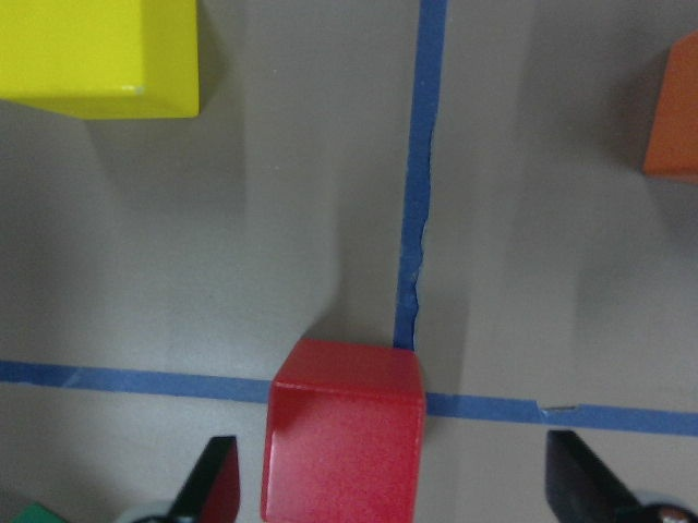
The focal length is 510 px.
closer one (the spot at 360,490, the spot at 651,303): the spot at 360,490
closer one (the spot at 570,475, the spot at 166,162): the spot at 570,475
distance the spot at 11,303 to the spot at 166,162: 9cm
